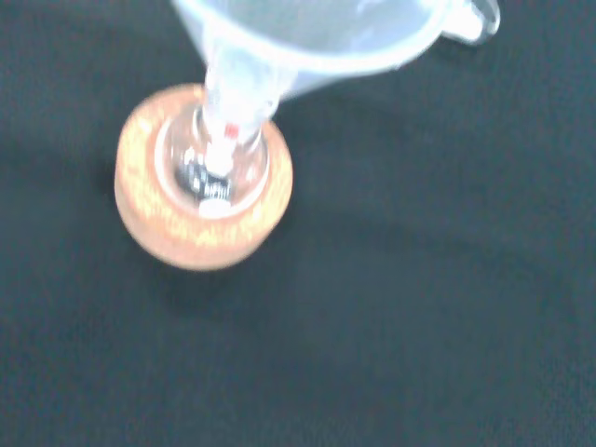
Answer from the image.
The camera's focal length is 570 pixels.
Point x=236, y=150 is 58 mm above the work surface.
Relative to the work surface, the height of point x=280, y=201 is 29 mm.
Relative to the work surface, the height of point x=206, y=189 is 38 mm.
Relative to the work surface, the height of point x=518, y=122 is 0 mm.
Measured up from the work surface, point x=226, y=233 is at 30 mm.
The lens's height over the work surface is 258 mm.
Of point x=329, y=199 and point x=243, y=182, point x=329, y=199 is lower.
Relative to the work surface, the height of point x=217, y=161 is 49 mm.
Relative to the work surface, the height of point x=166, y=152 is 36 mm.
